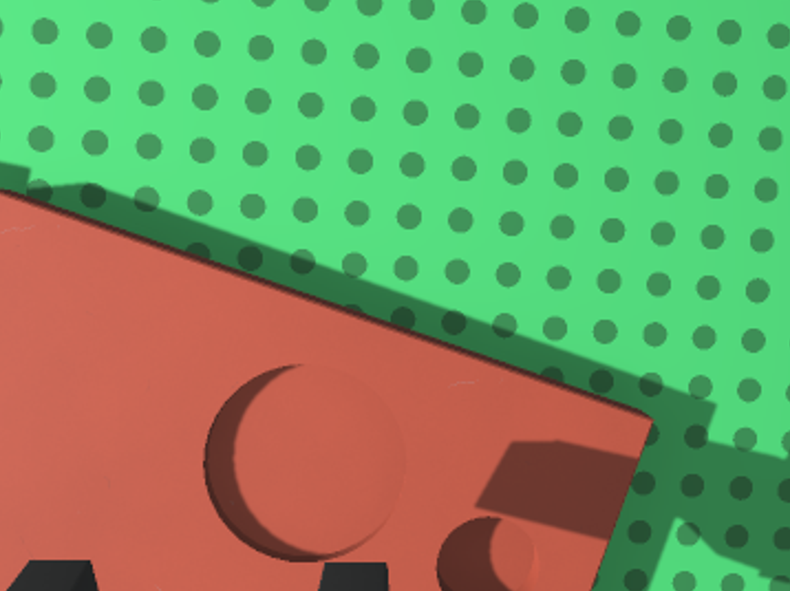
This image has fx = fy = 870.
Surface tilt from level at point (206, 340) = 0 degrees
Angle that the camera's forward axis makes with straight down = 3 degrees
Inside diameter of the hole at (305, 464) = 4cm
